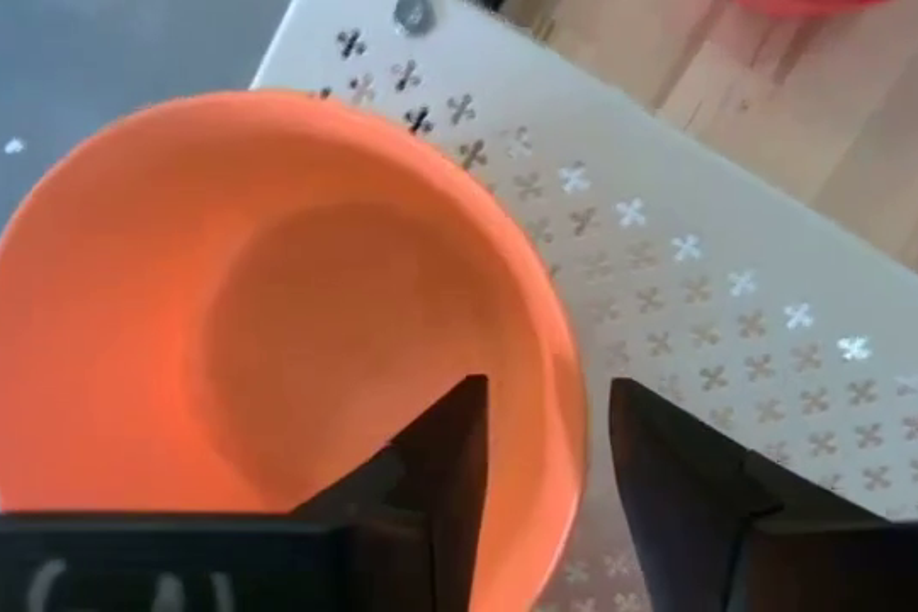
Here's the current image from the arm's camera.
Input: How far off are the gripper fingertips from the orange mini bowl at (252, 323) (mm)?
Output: Around 91 millimetres, I'd say.
